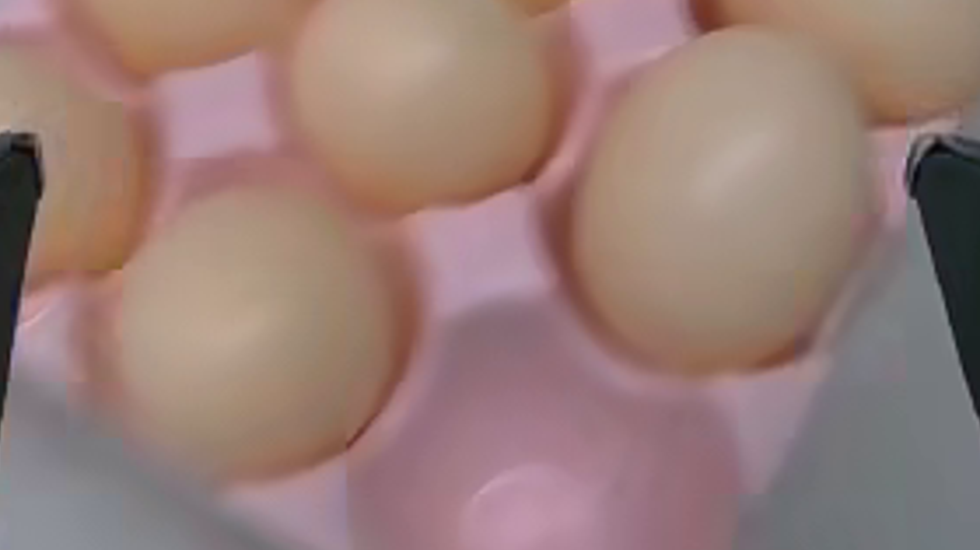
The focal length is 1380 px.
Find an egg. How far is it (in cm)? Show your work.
Pixel: (722, 204)
Opposite edges: (645, 359), (803, 42)
Size in pixels = √((803 − 645)² + (359 − 42)²) = 354 px
Actual size ≈ 4.7 cm
Depth = focal length × actual size ÷ size in pixels = 1380 × 4.7 ÷ 354 = 18.3 cm
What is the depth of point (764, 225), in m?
0.17
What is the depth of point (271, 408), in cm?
16.6
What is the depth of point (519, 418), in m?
0.19
